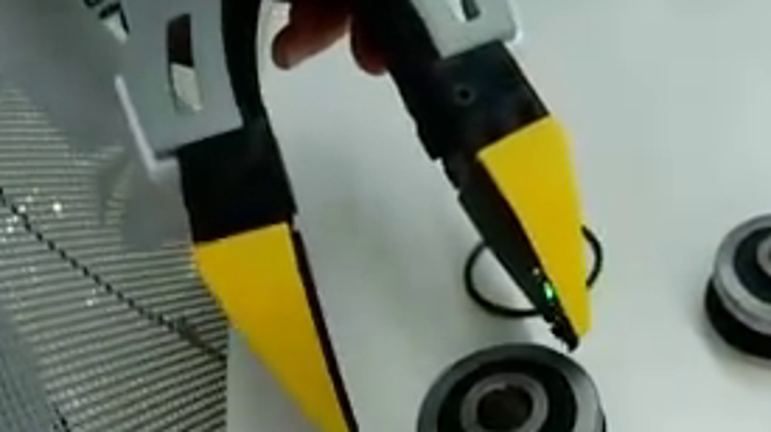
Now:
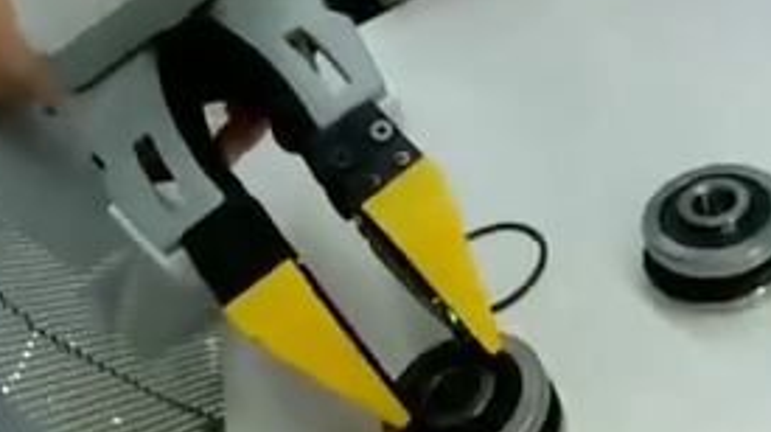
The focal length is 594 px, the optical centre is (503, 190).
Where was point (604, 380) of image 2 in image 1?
[655, 418]
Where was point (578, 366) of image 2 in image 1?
[627, 399]
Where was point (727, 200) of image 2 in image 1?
out of view
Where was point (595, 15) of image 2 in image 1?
[674, 6]
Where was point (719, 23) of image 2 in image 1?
out of view
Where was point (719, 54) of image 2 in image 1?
out of view
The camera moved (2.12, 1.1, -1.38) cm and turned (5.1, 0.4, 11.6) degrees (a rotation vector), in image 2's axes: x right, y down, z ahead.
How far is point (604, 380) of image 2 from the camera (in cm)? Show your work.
Same point in image 1: (655, 418)
Lens distortion: too large to triangulate
Depth by eye ≈ 14.3 cm
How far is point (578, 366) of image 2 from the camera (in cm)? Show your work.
Same point in image 1: (627, 399)
Lens distortion: too large to triangulate
Depth by eye ≈ 15.0 cm
